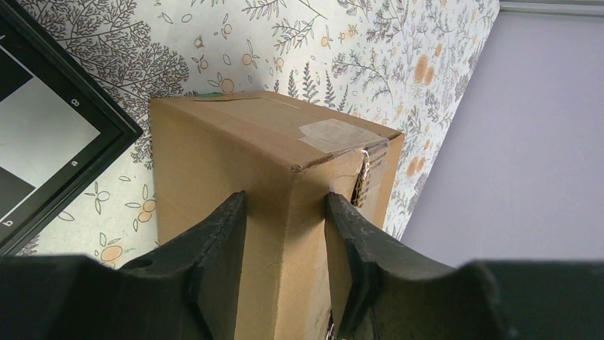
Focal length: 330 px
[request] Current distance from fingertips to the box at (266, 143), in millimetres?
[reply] 27 millimetres
